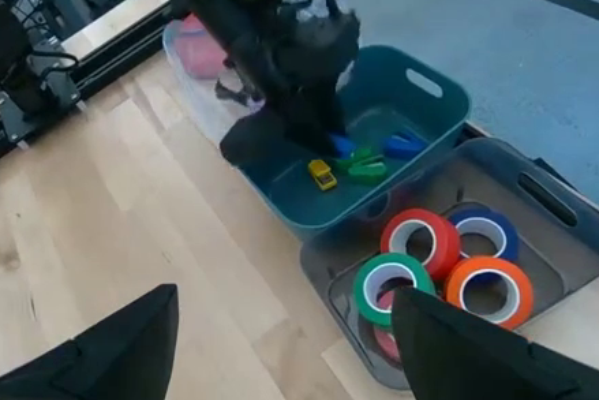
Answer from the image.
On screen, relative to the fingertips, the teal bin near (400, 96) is higher.
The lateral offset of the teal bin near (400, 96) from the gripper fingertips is 152 mm to the right.
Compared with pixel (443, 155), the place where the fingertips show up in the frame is lower.
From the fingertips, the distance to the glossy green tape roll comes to 275 mm.
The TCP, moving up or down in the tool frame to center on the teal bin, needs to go 22 mm up.
